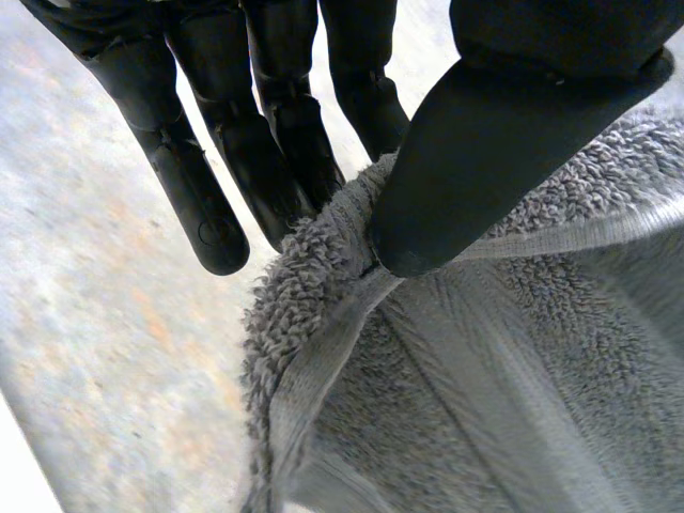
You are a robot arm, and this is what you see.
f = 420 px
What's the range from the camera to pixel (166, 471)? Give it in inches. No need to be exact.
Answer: Along the camera's viewing axis, pixel (166, 471) is 24 inches out.
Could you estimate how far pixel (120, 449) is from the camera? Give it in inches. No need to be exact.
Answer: Pixel (120, 449) is at a depth of 24 inches.
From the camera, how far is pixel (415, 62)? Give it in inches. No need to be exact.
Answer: In camera coordinates, pixel (415, 62) has a depth of 30 inches.
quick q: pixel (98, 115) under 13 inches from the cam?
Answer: nope
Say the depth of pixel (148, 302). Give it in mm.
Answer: The estimated depth of pixel (148, 302) from the camera is 640 millimeters.
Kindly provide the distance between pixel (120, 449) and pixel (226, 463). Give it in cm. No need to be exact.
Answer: The direct distance between pixel (120, 449) and pixel (226, 463) works out to 15 centimeters.
